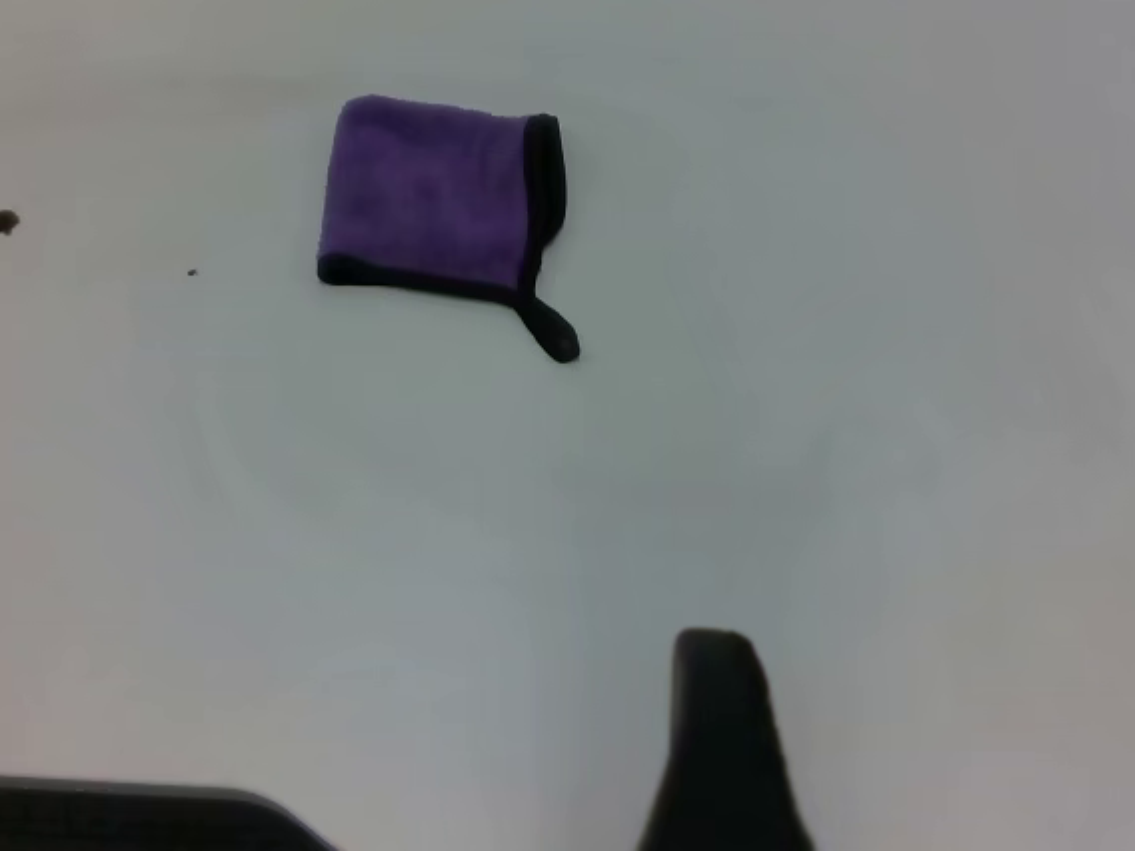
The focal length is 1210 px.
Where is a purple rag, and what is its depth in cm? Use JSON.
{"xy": [446, 200], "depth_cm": 61.5}
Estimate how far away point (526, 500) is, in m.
0.533
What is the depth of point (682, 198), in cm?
63.1
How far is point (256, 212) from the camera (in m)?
0.622
